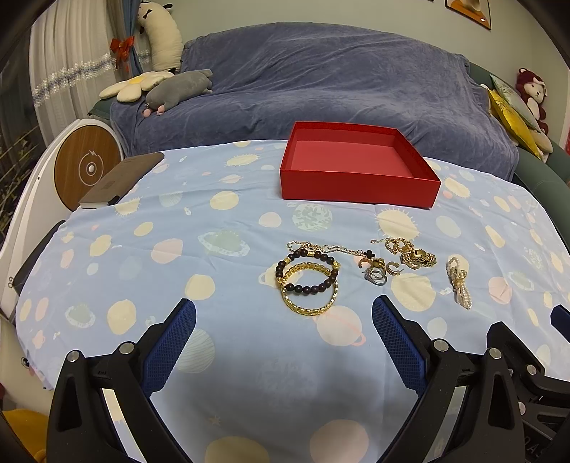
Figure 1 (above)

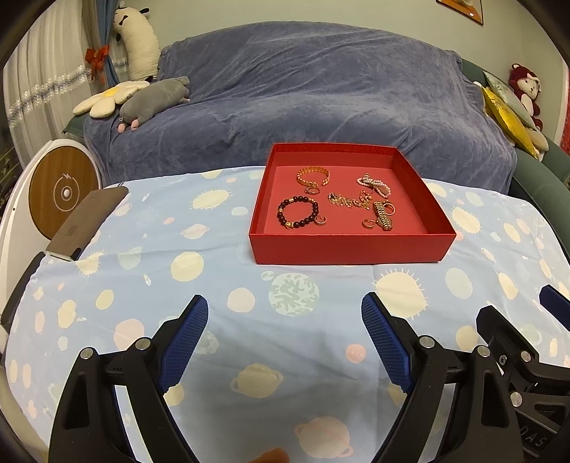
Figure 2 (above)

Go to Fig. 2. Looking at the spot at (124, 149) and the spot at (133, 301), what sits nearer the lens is the spot at (133, 301).
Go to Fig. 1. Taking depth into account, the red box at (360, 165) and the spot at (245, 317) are 338 mm apart.
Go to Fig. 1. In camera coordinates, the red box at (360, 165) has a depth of 396 mm.
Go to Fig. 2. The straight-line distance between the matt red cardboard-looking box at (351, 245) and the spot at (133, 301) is 266 mm.
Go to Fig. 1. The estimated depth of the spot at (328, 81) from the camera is 993 mm.
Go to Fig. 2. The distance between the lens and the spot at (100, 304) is 211 mm.
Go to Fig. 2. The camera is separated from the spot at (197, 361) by 174 mm.
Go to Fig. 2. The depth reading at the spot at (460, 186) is 375 mm.
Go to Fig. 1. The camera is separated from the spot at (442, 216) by 290 mm.
